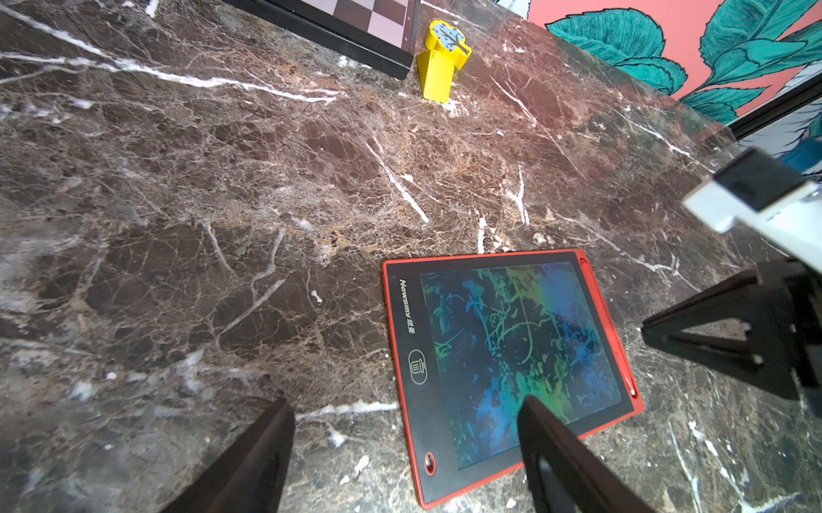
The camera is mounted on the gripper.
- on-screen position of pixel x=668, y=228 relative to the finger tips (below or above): above
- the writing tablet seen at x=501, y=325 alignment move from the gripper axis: right: 7.7 centimetres, then down: 6.5 centimetres
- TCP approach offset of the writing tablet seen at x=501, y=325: 11.6 centimetres
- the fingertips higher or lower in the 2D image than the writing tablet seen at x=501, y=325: lower
